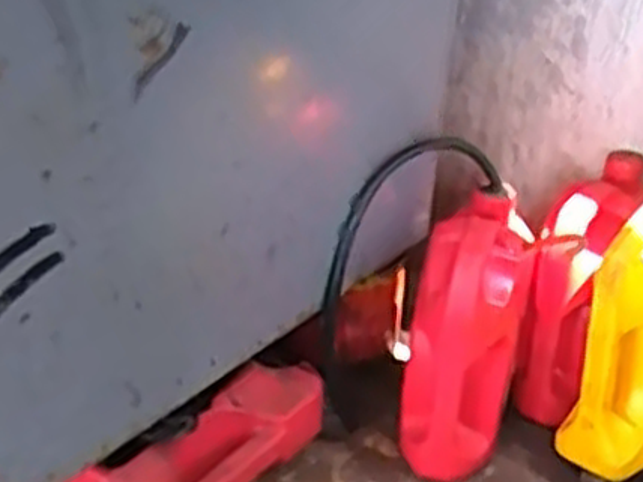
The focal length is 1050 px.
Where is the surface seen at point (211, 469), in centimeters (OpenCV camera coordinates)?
(-11.2, 23.1, 106.6)

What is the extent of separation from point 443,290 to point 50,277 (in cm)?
40.8

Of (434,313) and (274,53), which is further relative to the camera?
(434,313)

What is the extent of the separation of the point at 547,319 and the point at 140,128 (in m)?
0.558

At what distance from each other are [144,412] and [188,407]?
0.226ft

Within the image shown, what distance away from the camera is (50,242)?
77.0cm

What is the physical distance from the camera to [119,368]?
0.893 metres

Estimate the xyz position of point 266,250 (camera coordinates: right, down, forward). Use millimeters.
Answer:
(-51, 9, 988)

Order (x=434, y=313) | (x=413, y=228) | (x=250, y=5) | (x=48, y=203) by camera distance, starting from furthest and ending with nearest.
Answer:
(x=413, y=228) → (x=434, y=313) → (x=250, y=5) → (x=48, y=203)

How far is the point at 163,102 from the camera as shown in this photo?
81.2cm

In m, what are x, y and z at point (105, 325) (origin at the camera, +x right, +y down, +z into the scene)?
(-0.175, 0.069, 0.862)

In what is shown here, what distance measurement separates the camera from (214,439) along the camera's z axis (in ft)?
3.516

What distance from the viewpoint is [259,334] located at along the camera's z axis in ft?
3.294

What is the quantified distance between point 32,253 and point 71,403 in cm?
15.8

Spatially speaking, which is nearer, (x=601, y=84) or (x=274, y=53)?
(x=274, y=53)

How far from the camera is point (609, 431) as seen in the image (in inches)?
44.04

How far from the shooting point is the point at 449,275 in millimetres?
1038

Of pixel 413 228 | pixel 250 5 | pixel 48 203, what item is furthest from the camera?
pixel 413 228

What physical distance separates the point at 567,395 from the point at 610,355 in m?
0.161

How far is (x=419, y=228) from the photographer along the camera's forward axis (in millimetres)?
1207

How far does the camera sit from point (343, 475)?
1.164 metres

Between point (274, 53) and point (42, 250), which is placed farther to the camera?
point (274, 53)

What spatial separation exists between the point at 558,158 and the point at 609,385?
30.9cm
